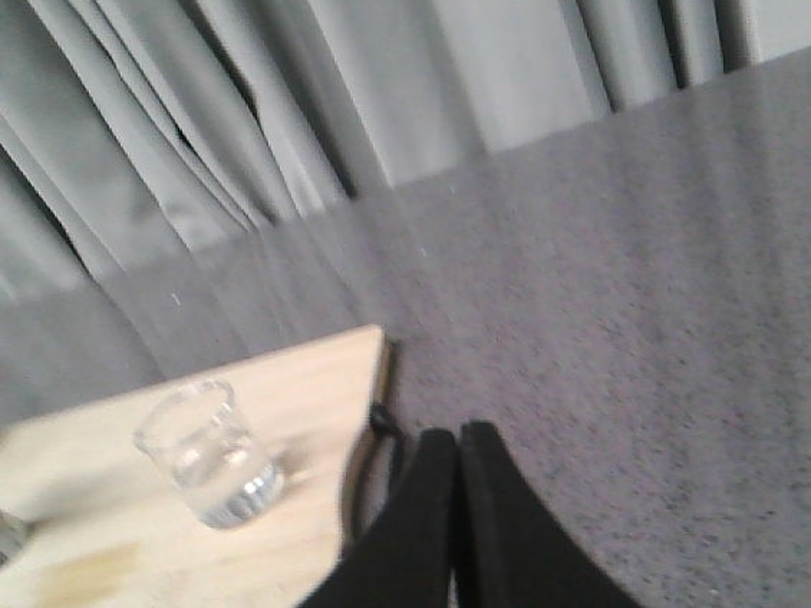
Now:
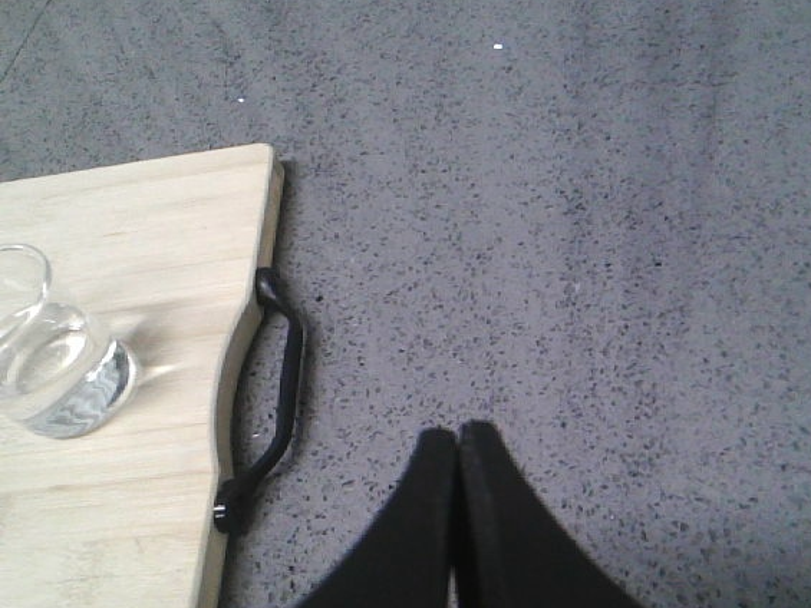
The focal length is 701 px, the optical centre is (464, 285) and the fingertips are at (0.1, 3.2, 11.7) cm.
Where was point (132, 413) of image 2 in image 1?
[279, 506]
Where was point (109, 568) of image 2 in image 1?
[259, 606]
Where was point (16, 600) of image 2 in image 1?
out of view
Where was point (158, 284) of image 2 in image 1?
[300, 422]
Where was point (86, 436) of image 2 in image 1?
[245, 525]
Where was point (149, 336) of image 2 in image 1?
[293, 454]
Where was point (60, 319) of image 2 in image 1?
[233, 439]
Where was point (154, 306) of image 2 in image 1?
[297, 435]
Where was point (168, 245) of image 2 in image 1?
[307, 397]
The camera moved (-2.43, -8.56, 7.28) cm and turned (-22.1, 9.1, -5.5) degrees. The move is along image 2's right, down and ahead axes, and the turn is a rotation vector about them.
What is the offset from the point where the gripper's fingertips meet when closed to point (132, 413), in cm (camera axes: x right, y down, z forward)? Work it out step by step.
Same point in image 1: (279, 506)
Lens distortion: small
Without the rotation = (279, 506) rotated by (22.1, -9.1, 5.5) degrees = (155, 209)
Parallax in y = 209 − 413 = -204 px
Pixels from centre = 209 − 285 = -76 px
Depth = (focal length × move down − pixels from centre × move ahead) / parallax = (701 × (-8.56) − (-76) × 7.28) / (-204) = (-6000.56 − (-553.28)) / (-204) = -5447.28 / (-204) = 26.7 cm
Right of the camera ≈ -12.5 cm
Down from the camera ≈ 4.8 cm
Offset = (right, down, depth) − fingertips = (-12.5, 4.8, 26.7) − (0.1, 3.2, 11.7) = (-12.6, 1.6, 15.0) cm
Is that point where the fingertips would close? no
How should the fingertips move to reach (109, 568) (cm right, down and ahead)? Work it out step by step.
Same point in image 1: (259, 606)
Lens distortion: small
Without the rotation = (259, 606) rotated by (22.1, -9.1, 5.5) degrees = (138, 300)
Parallax in y = 300 − 568 = -268 px
Pixels from centre = 300 − 285 = 15 px
Depth = (focal length × move down − pixels from centre × move ahead) / parallax = (701 × (-8.56) − 15 × 7.28) / (-268) = (-6000.56 − 109.2) / (-268) = -6109.76 / (-268) = 22.8 cm
Right of the camera ≈ -11.4 cm
Down from the camera ≈ 9.1 cm
Offset = (right, down, depth) − fingertips = (-11.4, 9.1, 22.8) − (0.1, 3.2, 11.7) = (-11.5, 5.9, 11.1) cm
Is that point where the fingertips would close? no
